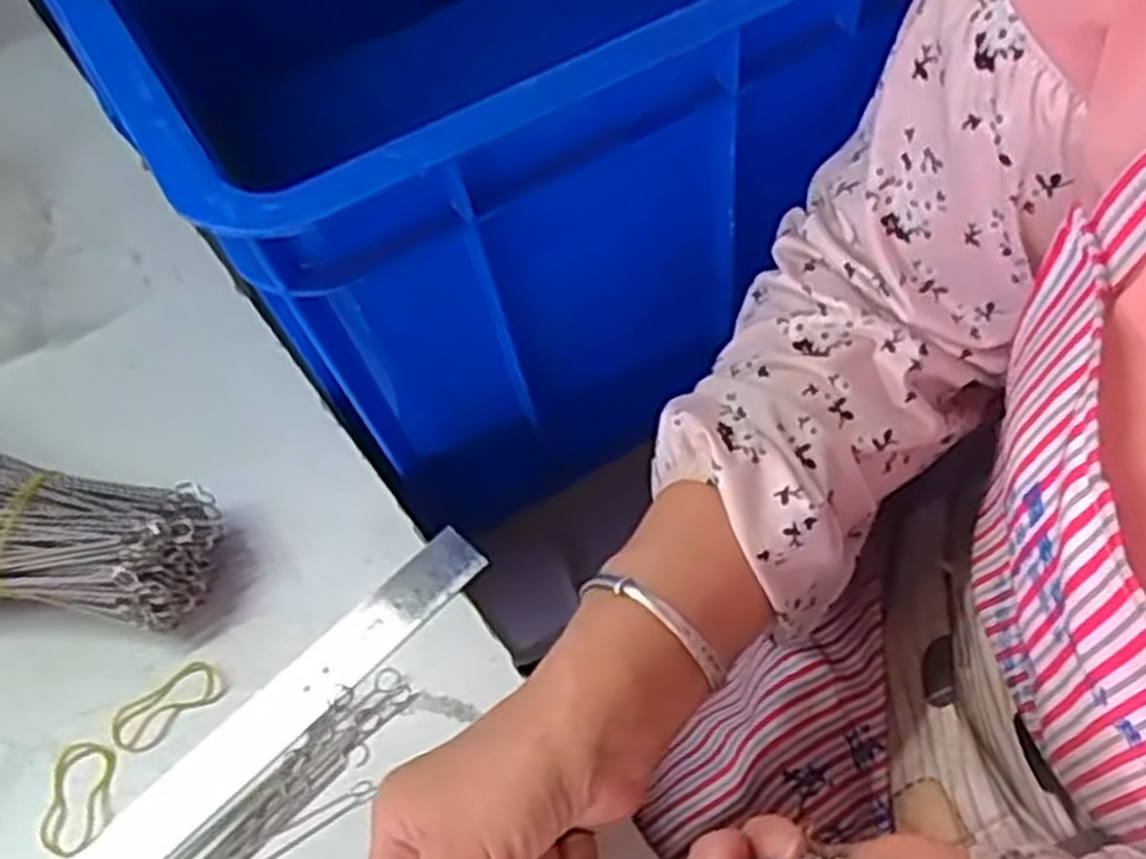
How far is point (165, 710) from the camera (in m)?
0.401
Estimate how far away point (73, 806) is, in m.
0.384
